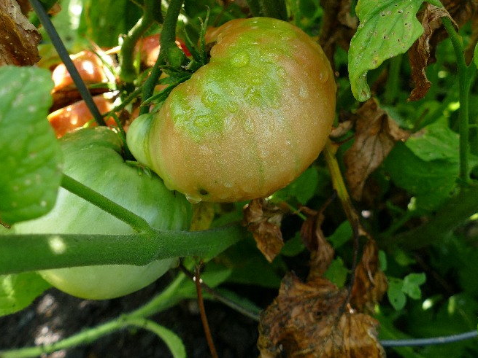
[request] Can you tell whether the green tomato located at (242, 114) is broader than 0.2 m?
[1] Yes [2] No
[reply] 2
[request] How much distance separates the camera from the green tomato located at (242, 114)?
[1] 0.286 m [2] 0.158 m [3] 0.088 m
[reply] 1
